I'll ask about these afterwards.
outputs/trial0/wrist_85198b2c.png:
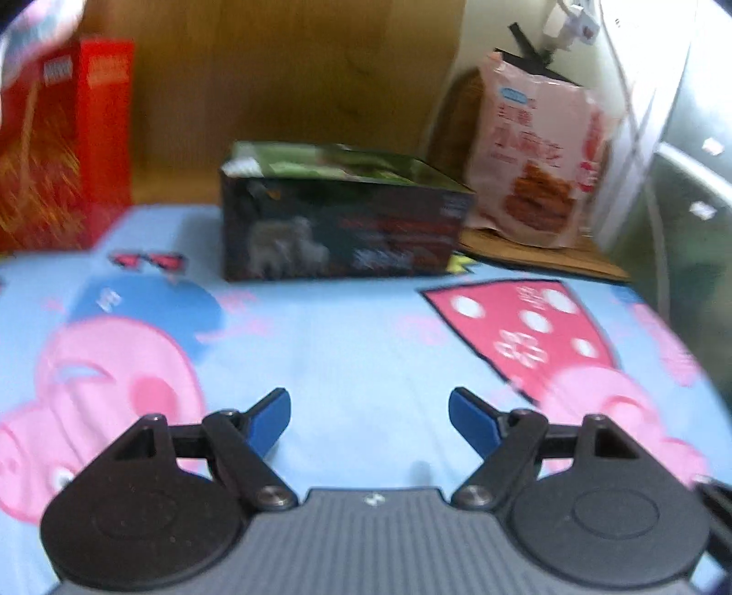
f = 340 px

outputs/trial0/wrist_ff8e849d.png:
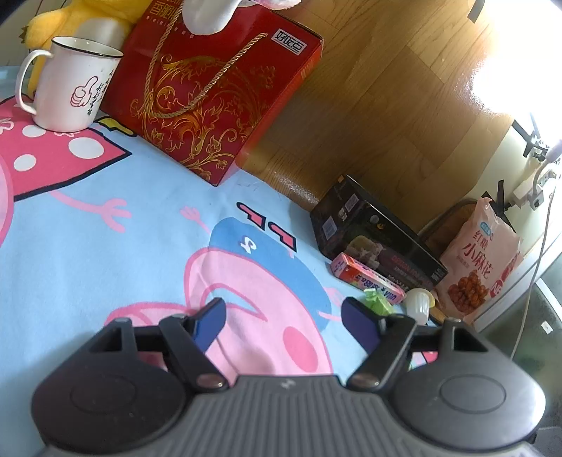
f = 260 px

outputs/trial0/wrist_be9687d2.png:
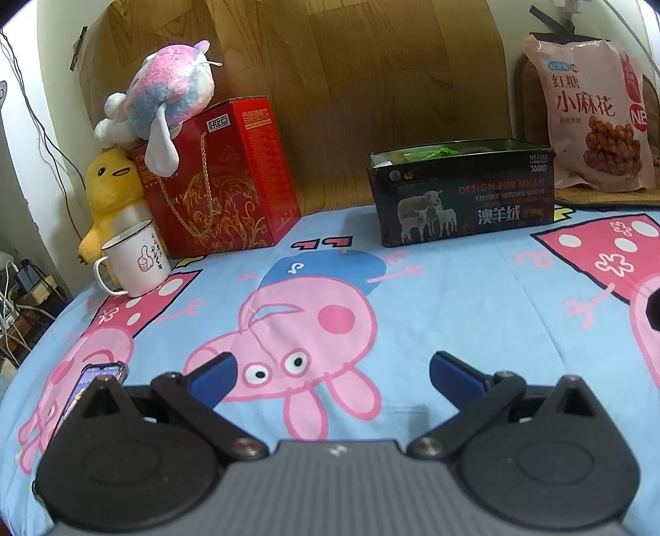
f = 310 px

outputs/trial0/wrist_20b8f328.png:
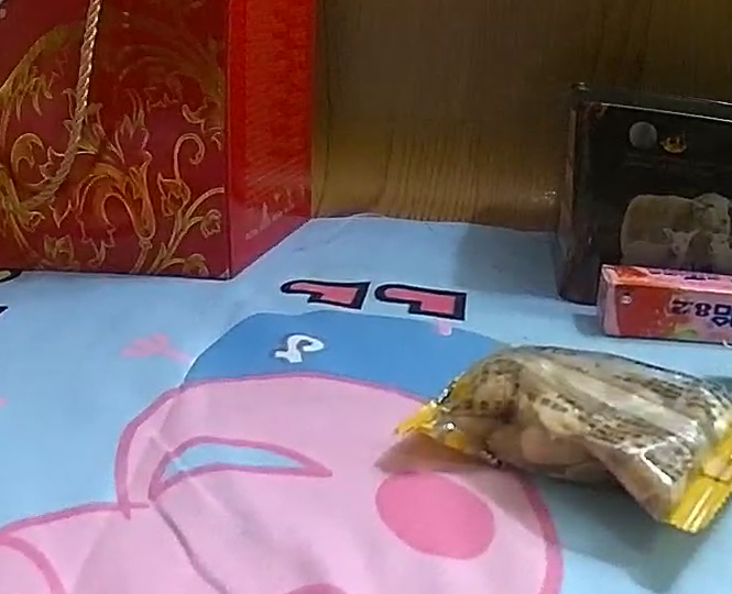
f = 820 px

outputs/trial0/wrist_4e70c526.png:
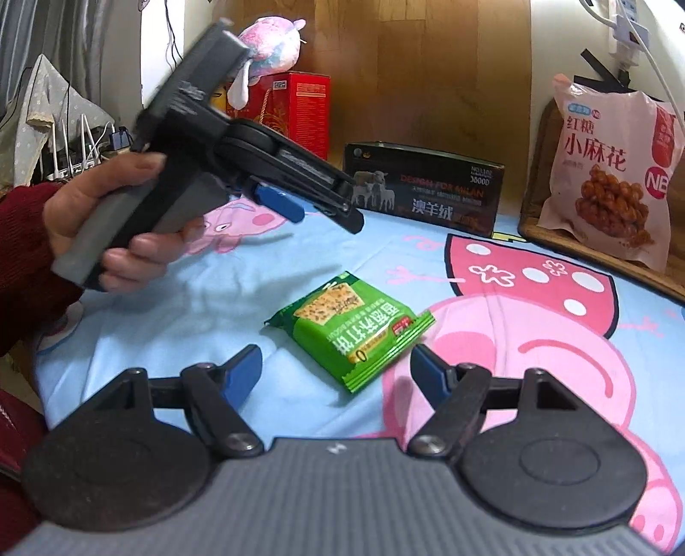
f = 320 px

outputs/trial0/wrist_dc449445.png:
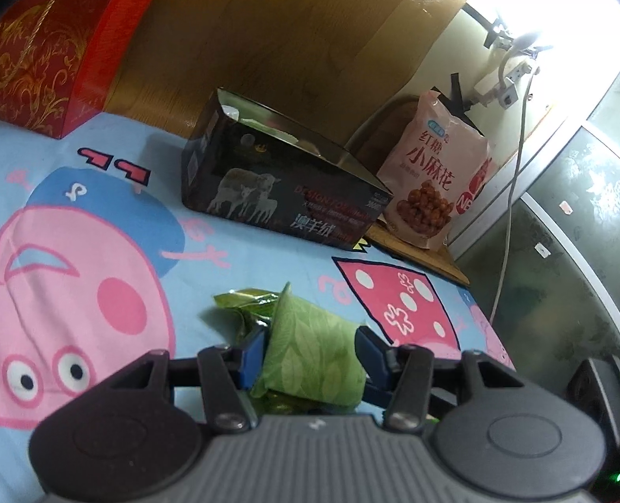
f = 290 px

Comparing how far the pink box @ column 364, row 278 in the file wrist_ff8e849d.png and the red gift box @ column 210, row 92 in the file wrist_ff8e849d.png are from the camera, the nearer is the red gift box.
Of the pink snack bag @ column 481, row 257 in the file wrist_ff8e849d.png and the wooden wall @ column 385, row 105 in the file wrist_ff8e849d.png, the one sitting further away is the pink snack bag.
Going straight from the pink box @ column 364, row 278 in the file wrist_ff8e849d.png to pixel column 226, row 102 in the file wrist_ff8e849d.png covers 25 cm.
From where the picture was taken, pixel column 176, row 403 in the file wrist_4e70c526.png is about 9 cm away.
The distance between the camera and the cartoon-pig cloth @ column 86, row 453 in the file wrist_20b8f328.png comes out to 23 cm.
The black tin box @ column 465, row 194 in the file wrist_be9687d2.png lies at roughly 27 cm from the camera.
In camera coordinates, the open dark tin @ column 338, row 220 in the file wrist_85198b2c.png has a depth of 24 cm.
